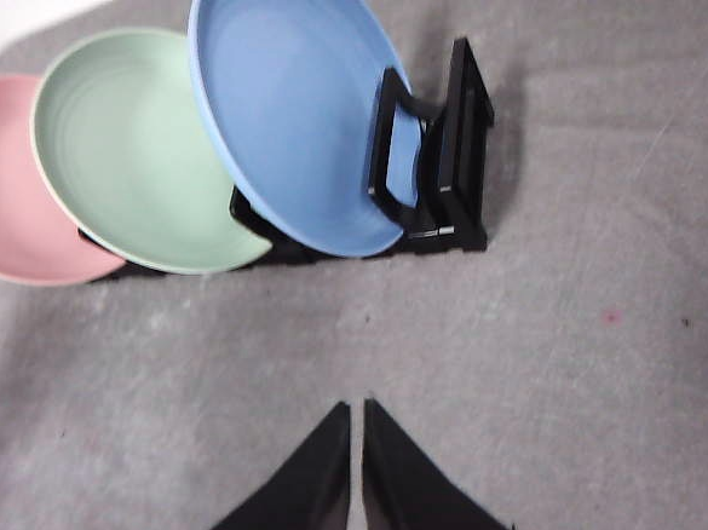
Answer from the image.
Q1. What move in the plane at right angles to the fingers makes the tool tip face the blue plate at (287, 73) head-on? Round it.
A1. Left: 2 in, up: 3 in

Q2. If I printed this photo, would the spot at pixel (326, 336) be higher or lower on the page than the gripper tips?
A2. Higher

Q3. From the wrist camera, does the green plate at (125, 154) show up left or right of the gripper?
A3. Left

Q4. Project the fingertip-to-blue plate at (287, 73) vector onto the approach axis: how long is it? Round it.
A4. 10 in

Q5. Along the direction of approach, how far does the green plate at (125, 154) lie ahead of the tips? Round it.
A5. 12 in

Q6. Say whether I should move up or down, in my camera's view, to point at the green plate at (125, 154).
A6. Up

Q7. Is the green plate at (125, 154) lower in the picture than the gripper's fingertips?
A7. No

